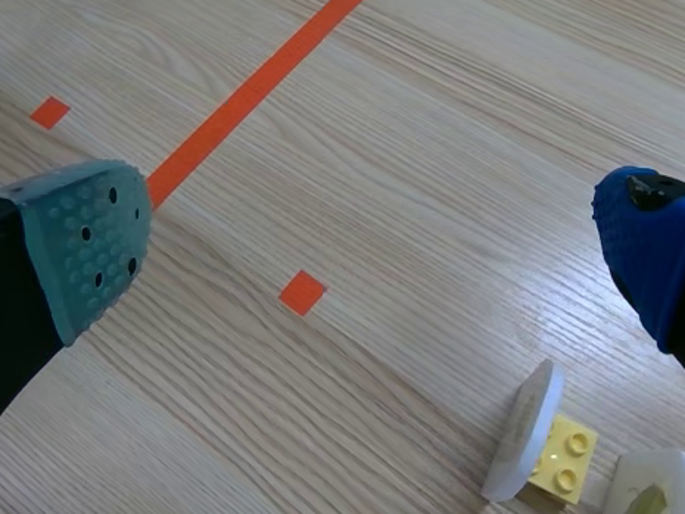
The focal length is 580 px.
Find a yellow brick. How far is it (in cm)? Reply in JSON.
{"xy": [567, 460], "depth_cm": 25.6}
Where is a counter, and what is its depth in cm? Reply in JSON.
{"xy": [535, 117], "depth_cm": 36.9}
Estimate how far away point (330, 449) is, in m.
0.277
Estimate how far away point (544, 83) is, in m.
0.382
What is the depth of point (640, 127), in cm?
36.4
